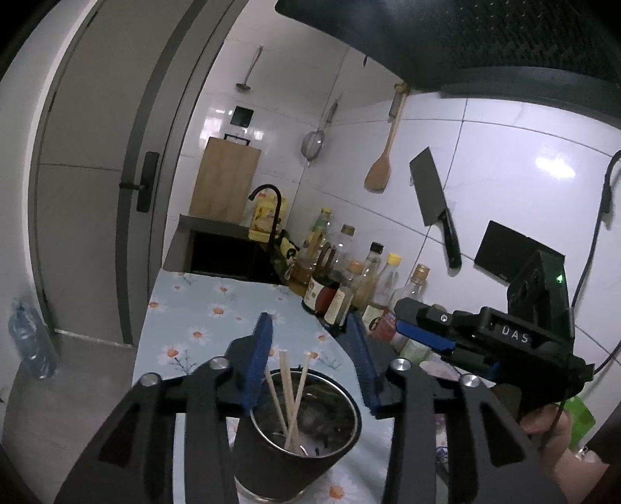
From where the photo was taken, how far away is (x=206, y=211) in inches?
39.90

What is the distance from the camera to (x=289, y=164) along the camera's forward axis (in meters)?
1.09

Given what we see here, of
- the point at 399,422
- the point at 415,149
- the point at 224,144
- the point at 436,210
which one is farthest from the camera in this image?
the point at 224,144

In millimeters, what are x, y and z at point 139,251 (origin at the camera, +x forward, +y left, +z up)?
(976, 868, 41)

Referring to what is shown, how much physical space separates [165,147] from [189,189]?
23.9cm

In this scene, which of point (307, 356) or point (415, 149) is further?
point (415, 149)

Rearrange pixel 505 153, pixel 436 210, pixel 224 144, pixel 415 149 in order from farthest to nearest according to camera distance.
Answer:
pixel 224 144 → pixel 415 149 → pixel 436 210 → pixel 505 153

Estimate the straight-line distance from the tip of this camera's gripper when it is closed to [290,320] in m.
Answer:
0.49

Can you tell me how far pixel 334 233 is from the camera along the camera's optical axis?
26.11 inches

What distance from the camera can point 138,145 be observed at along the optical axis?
777 millimetres

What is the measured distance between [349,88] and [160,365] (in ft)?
3.74

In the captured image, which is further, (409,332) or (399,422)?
(409,332)

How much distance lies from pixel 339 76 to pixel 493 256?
3.583ft

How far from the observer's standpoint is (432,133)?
0.49 meters

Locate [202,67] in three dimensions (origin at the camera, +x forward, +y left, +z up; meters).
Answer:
(0.721, 0.489, 0.854)

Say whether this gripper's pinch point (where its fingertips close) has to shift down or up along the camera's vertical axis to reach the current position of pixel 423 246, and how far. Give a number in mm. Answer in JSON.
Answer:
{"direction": "up", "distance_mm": 65}

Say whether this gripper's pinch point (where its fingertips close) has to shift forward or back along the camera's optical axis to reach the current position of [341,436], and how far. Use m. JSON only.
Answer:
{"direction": "forward", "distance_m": 0.063}

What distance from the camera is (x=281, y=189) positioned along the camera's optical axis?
3.702 ft

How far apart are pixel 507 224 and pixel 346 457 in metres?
0.48

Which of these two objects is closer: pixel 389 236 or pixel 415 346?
pixel 415 346

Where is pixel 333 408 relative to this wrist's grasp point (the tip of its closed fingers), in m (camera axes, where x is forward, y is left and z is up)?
(0.086, -0.022, -0.121)

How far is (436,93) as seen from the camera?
1.539 ft

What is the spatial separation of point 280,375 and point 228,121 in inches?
41.06

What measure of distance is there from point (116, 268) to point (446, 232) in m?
1.40

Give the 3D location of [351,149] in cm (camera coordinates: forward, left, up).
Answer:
(79.2, -13.9, 39.6)

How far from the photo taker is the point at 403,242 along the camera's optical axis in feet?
1.84

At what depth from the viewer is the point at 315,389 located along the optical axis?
0.23 meters
